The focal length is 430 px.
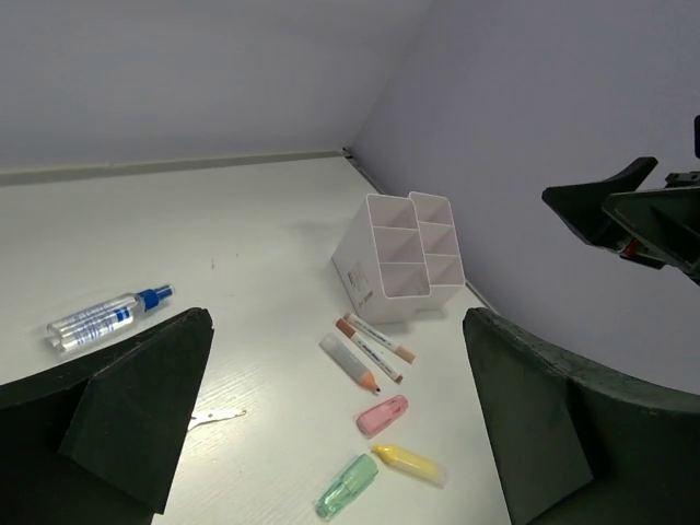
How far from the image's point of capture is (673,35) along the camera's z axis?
0.616 meters

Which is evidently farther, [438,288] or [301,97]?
[301,97]

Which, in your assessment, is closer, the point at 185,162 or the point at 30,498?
the point at 30,498

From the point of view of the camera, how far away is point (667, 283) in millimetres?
692

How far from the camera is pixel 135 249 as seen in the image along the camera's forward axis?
0.541 meters

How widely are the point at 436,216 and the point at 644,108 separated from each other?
0.356 metres

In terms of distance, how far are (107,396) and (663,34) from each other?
32.44 inches

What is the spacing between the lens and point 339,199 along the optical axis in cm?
84.6

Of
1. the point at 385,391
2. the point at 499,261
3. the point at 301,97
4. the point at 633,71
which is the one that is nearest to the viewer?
the point at 385,391

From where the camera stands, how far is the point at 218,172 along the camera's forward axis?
2.370 ft

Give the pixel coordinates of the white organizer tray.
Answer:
(399,257)

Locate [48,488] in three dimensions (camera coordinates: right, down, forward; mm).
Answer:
(-52, 37, 72)

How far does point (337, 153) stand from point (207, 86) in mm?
393

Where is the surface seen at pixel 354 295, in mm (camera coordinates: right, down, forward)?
(3, 41, 658)

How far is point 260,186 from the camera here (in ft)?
2.465

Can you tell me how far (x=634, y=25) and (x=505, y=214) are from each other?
0.350 meters

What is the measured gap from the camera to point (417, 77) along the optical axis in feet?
2.903

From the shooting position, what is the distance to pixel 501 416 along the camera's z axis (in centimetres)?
11.6
